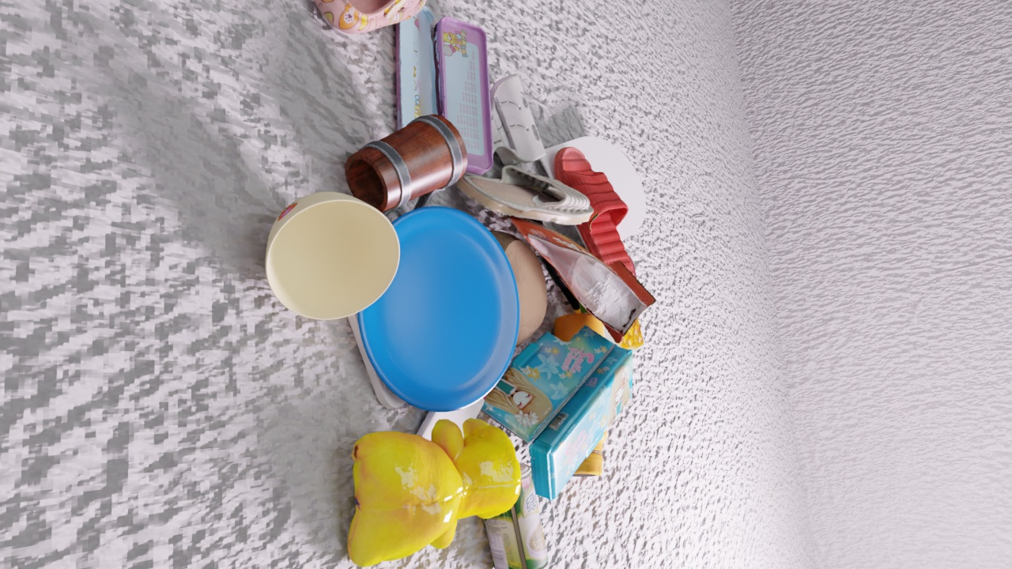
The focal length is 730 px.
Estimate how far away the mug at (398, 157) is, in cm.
78.6
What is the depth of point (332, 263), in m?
0.624
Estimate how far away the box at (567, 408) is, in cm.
95.4
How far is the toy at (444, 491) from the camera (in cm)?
72.4
